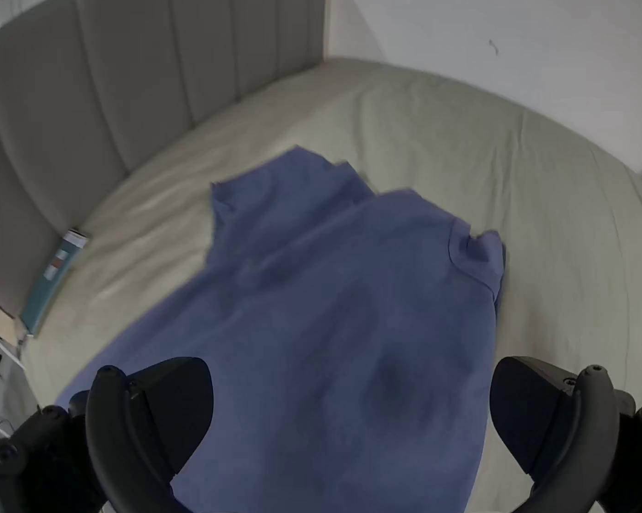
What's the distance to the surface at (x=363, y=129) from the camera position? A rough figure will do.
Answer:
39 cm
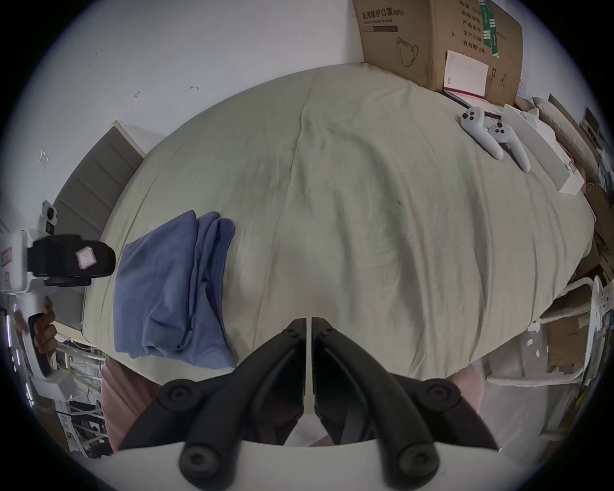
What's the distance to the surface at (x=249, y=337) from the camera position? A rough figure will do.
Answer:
15 cm
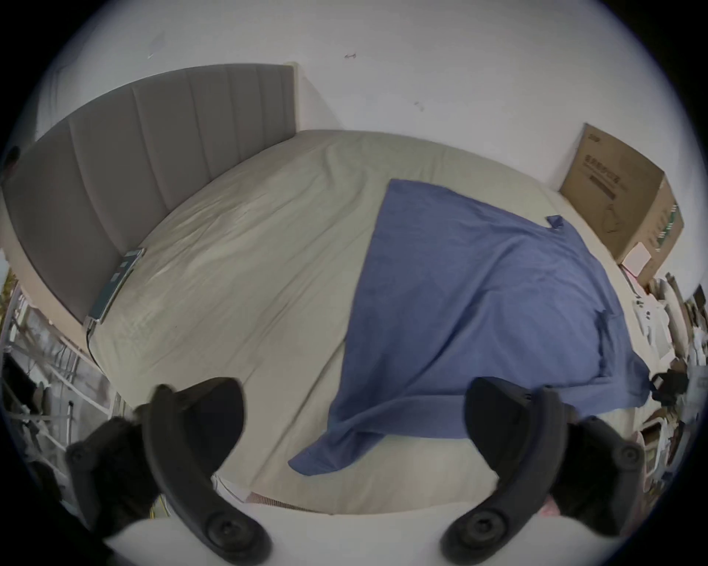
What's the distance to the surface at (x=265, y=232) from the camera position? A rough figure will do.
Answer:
29 cm
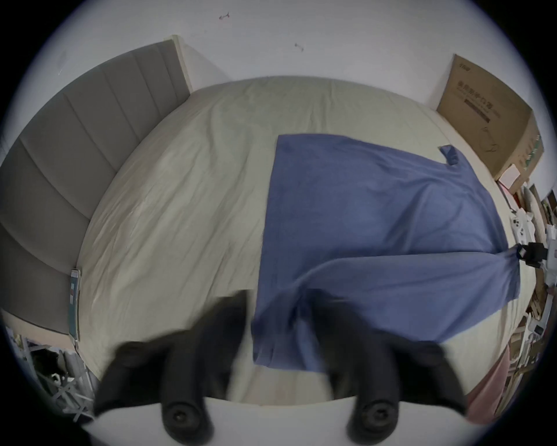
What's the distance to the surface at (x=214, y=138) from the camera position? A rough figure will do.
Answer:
31 cm
